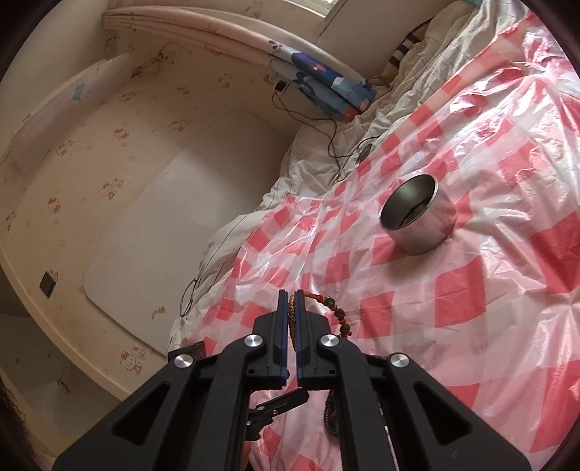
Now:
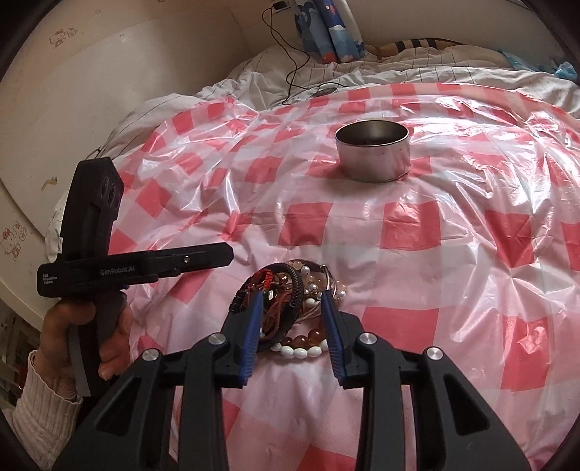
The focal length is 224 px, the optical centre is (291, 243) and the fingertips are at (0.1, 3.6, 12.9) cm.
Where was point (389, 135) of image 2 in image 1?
[425, 191]
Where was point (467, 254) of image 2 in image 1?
[511, 313]
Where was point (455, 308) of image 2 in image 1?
[493, 382]
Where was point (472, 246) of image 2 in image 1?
[516, 300]
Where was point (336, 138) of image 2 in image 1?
[381, 222]
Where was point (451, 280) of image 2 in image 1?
[495, 349]
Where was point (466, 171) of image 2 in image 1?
[502, 195]
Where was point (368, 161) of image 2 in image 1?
[414, 235]
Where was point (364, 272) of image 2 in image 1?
[424, 355]
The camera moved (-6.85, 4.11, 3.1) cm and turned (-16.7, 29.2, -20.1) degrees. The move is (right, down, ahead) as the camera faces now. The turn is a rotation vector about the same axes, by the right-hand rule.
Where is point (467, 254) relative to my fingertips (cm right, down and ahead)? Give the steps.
Match in image 1: (511, 313)
Lens distortion: large, but it mostly cancels out here
Corrected for the turn = (511, 313) rotated by (16.7, -29.2, 20.1) degrees = (332, 271)
Parallax in x = 332 - 467 = -135 px
Pixels from centre = 332 - 291 = 41 px
Depth = (focal length × move right - pixels from centre × move ahead) / parallax = (224 × (-6.85) - 41 × 3.1) / (-135) = (-1534.4 - 127.1) / (-135) = -1661.5 / (-135) = 12.3 cm
Right of the camera ≈ 12.7 cm
Down from the camera ≈ 0.8 cm
From the fingertips = (right, down, depth) - fingertips = (12.7, 0.8, 12.3) - (0.1, 3.6, 12.9) = (12.6, -2.8, -0.6) cm
Between the fingers? no
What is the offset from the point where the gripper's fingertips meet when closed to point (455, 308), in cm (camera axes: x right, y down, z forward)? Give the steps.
Match in image 1: (493, 382)
Lens distortion: too large to triangulate
Depth by eye ≈ 11.3 cm
Right of the camera ≈ 10.8 cm
Down from the camera ≈ 4.3 cm
From the fingertips = (right, down, depth) - fingertips = (10.8, 4.3, 11.3) - (0.1, 3.6, 12.9) = (10.7, 0.7, -1.6) cm
Between the fingers? no
